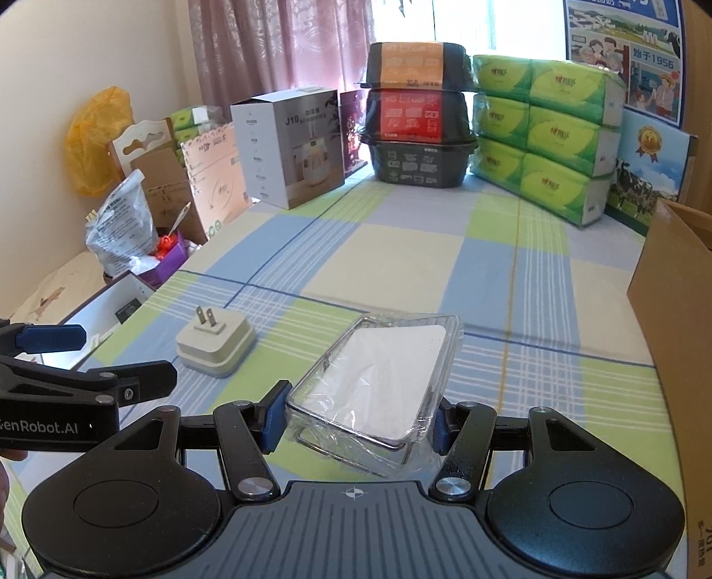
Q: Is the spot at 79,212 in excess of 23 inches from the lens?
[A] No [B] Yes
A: B
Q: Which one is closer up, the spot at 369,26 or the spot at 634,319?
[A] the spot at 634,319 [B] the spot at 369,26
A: A
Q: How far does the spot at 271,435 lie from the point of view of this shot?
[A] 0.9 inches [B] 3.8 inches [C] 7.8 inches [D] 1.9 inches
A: B
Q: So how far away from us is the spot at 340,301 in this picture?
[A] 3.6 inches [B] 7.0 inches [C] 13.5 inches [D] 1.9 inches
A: C
